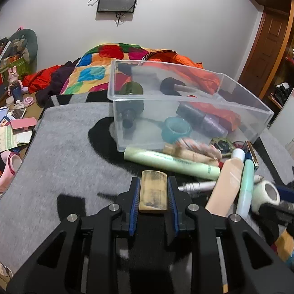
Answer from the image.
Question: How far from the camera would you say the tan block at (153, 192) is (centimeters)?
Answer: 11.2 cm

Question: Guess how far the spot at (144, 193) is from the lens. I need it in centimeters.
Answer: 11.2 cm

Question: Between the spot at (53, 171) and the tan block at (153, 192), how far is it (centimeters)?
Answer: 11.2 cm

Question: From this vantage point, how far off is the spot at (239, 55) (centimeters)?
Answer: 152.6 cm

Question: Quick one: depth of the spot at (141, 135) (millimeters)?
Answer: 150 mm

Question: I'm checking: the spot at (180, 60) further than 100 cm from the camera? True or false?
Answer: false

